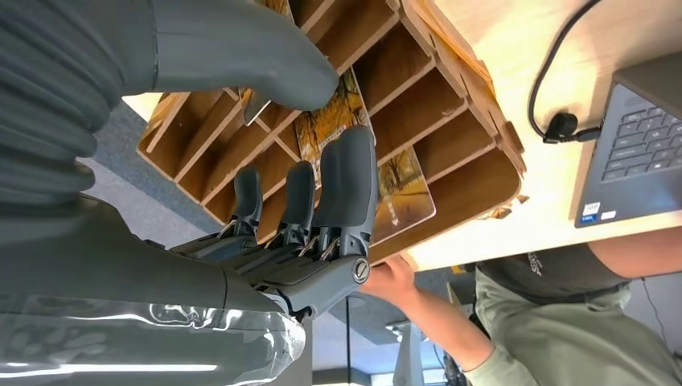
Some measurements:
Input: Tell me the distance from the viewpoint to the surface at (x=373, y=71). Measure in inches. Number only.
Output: 8.2
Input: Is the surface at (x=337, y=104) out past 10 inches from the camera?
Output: No.
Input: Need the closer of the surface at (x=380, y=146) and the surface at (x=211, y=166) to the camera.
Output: surface at (x=380, y=146)
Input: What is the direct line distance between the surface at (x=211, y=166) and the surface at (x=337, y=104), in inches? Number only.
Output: 5.2
